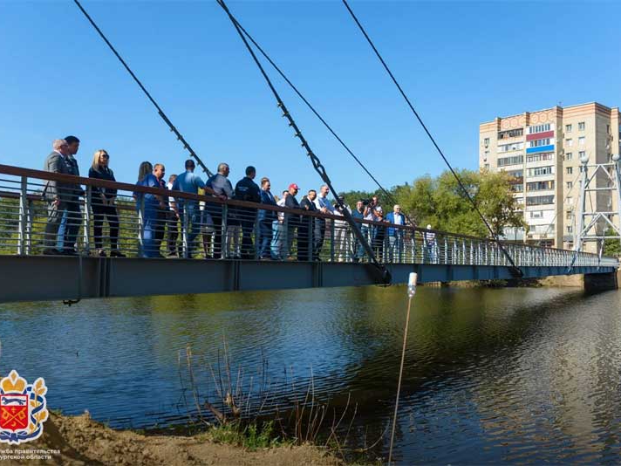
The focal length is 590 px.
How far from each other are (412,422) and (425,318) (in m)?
16.7

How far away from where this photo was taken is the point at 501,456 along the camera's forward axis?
28.2 feet

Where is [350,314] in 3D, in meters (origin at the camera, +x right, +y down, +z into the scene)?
(1.85, 3.80, 27.53)

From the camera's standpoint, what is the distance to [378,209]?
17.5m

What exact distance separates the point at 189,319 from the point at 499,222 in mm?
40860

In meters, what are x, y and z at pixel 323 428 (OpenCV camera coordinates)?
(0.21, 3.31, 10.02)

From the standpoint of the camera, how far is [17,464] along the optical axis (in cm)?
465

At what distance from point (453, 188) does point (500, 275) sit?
32.2 meters

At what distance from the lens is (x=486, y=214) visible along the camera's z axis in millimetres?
55858

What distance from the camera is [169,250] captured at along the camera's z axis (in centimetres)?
1047

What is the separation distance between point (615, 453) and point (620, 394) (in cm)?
414

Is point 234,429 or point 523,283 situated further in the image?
point 523,283

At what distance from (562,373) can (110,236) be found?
444 inches

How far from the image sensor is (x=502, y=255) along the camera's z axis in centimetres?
2811

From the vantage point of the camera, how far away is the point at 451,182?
2209 inches

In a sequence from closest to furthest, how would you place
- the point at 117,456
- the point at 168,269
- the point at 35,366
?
1. the point at 117,456
2. the point at 168,269
3. the point at 35,366

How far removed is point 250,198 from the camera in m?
11.8

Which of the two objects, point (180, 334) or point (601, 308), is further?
point (601, 308)

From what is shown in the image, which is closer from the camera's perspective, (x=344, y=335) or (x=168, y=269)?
(x=168, y=269)

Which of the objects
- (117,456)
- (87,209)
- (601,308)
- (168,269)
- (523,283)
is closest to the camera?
(117,456)

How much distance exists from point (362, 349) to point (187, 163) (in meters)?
9.22

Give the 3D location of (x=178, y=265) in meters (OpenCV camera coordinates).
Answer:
(-2.30, 0.57, 10.31)

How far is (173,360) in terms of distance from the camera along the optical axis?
14.6m
